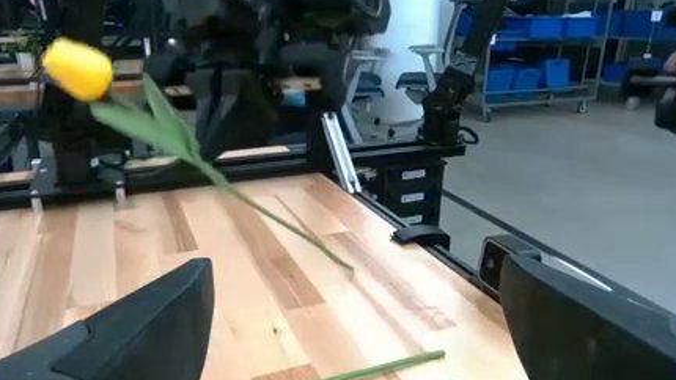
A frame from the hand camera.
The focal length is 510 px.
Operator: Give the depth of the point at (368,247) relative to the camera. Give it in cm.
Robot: 59.3 centimeters
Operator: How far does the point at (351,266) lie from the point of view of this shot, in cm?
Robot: 54.6 centimeters
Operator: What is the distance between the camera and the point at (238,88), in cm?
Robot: 41.9 centimeters
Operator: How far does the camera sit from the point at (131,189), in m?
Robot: 0.752 meters
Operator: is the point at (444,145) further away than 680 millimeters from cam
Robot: yes
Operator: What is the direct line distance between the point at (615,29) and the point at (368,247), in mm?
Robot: 4903 millimeters
